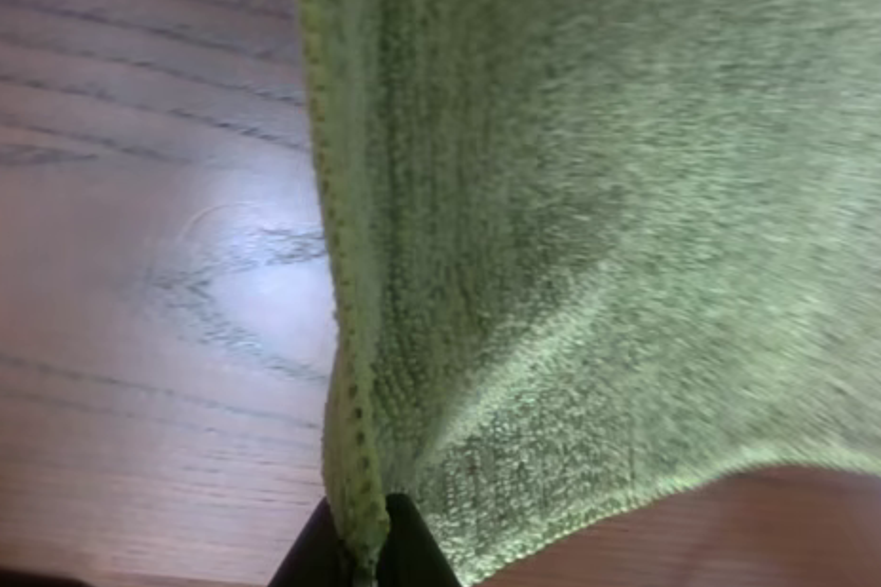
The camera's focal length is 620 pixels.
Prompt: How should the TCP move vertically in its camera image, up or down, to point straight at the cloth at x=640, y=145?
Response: Shift up.

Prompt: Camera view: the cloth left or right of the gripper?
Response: I'm going with right.

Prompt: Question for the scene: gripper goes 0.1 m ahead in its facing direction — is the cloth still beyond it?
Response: no

